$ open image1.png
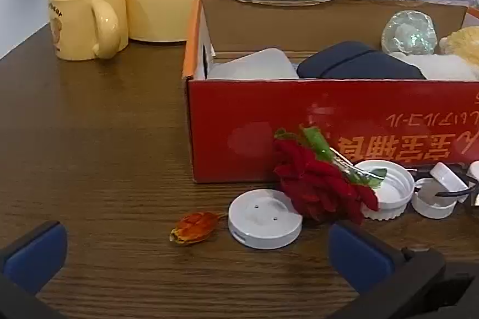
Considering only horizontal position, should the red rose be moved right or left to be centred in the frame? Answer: left
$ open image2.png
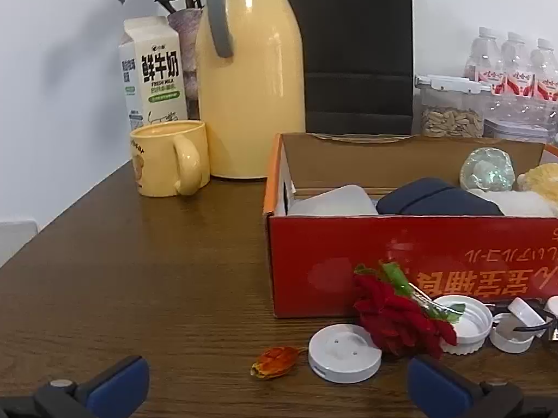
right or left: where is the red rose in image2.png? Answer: right
